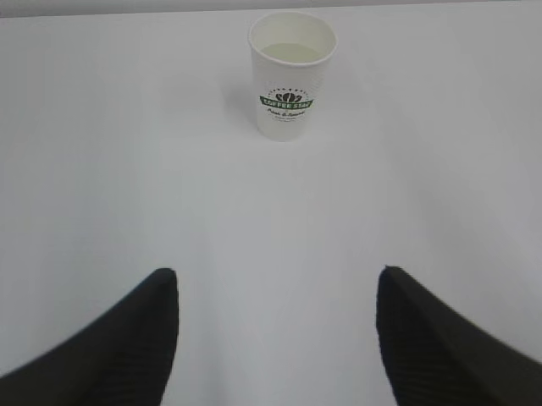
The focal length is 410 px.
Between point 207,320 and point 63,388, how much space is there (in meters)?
0.238

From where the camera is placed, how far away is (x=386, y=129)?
42.2 centimetres

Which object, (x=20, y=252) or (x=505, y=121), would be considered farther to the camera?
(x=505, y=121)

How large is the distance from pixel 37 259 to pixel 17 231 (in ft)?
0.107

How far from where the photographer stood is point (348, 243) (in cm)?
34.1

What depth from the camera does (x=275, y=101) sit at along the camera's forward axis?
34.7 centimetres

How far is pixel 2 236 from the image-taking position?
321 millimetres

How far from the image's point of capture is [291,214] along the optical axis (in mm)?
354

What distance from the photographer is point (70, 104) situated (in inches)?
16.03

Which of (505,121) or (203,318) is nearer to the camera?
(203,318)

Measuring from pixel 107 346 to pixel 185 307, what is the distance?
0.758 feet

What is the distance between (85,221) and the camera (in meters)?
0.333

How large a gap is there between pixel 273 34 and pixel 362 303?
23.0 cm

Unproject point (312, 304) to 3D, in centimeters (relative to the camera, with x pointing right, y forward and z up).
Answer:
(2.9, 30.8, -8.4)

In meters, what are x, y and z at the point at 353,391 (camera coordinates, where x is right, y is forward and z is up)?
(0.052, 0.273, -0.131)

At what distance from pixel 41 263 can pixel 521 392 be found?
32.4cm

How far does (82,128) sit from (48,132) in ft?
0.095

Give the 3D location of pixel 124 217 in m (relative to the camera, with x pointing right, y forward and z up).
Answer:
(-0.121, 0.338, -0.021)

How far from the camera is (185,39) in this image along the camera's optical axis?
0.481 m

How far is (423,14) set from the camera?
534 millimetres
